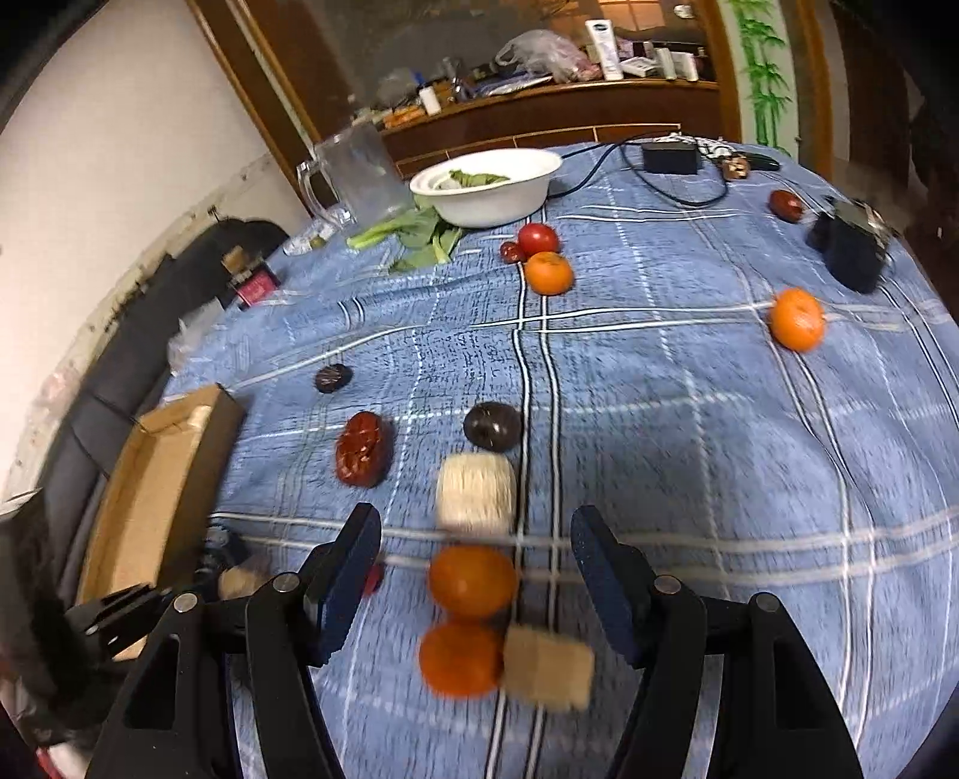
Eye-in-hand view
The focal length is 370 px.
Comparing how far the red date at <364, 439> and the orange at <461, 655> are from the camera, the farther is the red date.
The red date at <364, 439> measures 3.1 cm across.
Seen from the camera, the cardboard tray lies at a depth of 26.9 cm.
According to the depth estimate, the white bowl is 28.9 cm from the camera.
